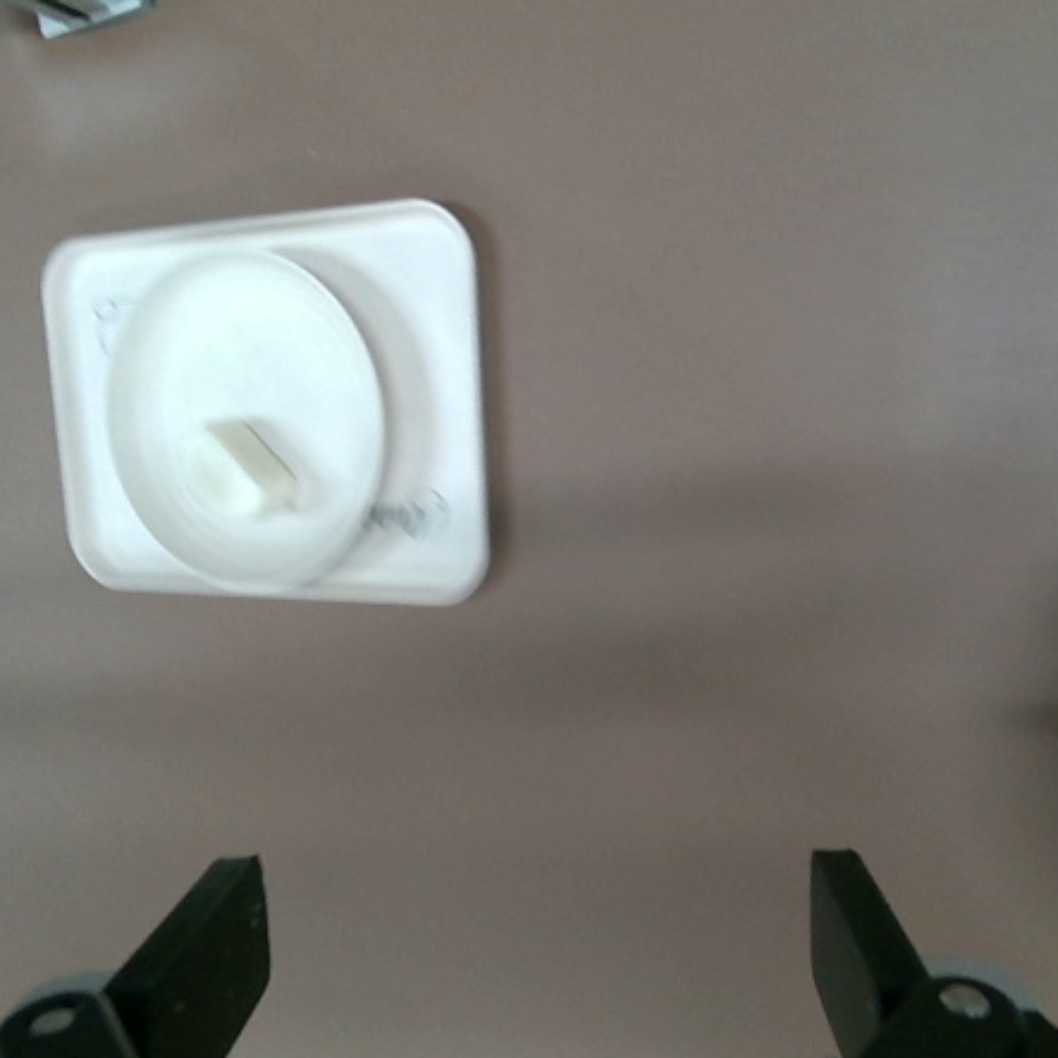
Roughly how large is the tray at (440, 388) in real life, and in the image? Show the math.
Actual size ≈ 22.8 cm
Edges: (255, 217), (276, 599)
Size in the image = √((276 - 255)² + (599 - 217)²) = 383 px
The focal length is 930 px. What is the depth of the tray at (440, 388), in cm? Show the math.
Depth = focal length · actual size / size in the image = 930 · 22.8 / 383 = 55.4 cm
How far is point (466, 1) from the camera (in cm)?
48.0
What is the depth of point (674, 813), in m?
0.508
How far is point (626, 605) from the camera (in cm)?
49.9
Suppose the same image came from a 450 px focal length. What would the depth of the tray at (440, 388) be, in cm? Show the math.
Depth = focal length · actual size / size in the image = 450 · 22.8 / 383 = 26.8 cm
